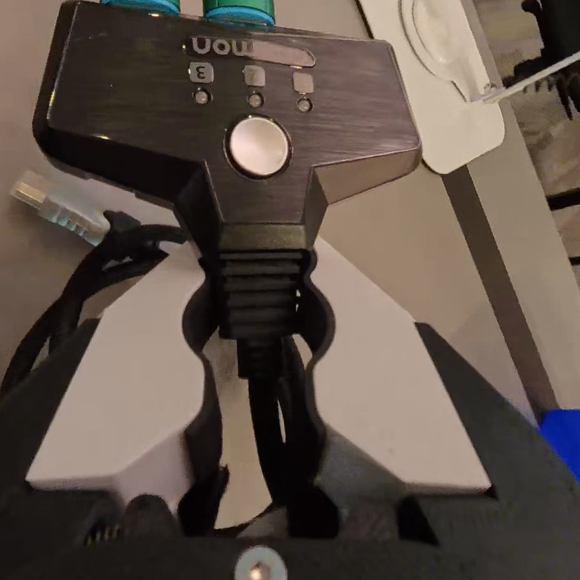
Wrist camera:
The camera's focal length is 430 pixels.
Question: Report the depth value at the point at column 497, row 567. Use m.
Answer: Depth: 0.057 meters.

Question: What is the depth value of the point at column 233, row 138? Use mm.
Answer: Looks like 101 millimeters.

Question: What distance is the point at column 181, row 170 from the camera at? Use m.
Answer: Around 0.099 meters.

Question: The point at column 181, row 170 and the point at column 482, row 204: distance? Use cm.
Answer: The distance is about 36.5 centimeters.

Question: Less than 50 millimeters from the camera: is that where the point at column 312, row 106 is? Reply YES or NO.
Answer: NO

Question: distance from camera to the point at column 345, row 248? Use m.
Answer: 0.280 meters.

